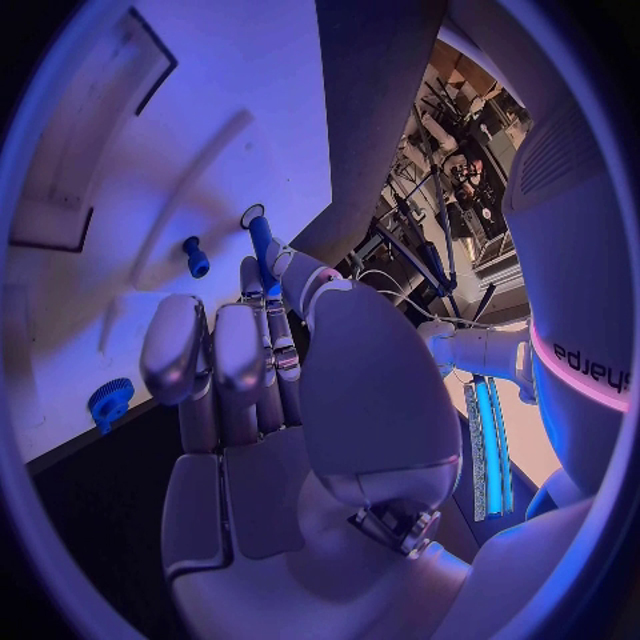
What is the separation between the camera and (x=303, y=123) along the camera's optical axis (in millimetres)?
95

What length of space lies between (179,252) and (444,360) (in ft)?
1.729

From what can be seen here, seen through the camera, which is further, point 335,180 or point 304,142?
point 335,180

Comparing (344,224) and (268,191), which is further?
(344,224)

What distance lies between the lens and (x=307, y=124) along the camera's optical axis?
9.8cm

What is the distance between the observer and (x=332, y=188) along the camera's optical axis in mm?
204

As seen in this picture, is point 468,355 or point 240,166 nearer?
point 240,166

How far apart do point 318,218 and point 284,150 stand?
0.140 meters

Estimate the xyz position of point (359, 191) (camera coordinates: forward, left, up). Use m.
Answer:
(0.263, -0.073, 0.170)

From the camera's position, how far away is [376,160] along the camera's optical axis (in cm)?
21.3

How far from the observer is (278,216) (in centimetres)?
16.3

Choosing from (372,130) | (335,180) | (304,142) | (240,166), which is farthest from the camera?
(335,180)

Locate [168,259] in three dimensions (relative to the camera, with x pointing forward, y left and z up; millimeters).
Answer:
(93, 98, 32)

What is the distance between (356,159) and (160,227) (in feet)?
0.683

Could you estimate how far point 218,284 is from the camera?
0.169 meters

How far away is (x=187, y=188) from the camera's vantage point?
7.2 centimetres

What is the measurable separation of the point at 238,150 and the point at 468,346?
19.97 inches

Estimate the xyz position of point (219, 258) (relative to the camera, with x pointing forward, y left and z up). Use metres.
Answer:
(0.139, 0.083, 0.042)

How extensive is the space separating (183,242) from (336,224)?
27.3cm

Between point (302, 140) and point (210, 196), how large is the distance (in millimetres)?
74

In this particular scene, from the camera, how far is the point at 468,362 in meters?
0.338

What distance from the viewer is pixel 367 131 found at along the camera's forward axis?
147 mm

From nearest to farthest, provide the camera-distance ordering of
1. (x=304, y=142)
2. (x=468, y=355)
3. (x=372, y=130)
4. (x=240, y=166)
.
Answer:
(x=240, y=166) → (x=304, y=142) → (x=372, y=130) → (x=468, y=355)
